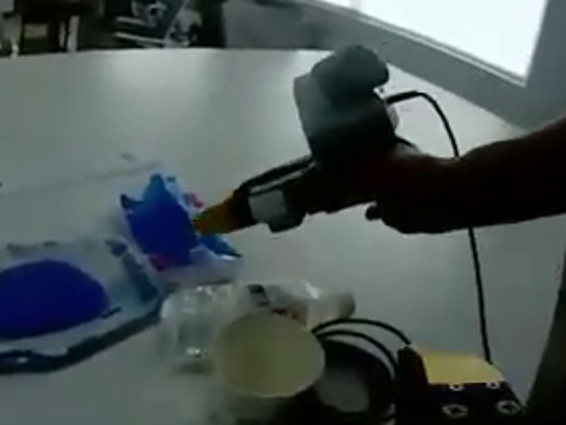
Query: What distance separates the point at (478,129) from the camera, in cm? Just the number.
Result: 111.0
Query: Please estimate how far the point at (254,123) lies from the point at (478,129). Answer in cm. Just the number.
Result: 71.6
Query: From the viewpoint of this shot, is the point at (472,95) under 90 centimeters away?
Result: no
